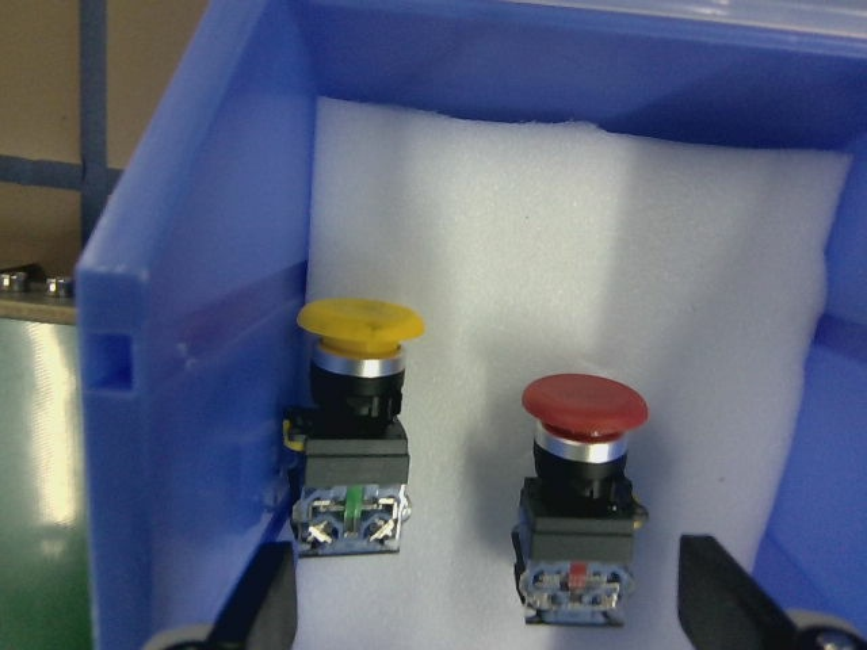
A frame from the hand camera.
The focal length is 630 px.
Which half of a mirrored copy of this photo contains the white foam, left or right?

left

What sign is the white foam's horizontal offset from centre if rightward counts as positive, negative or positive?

positive

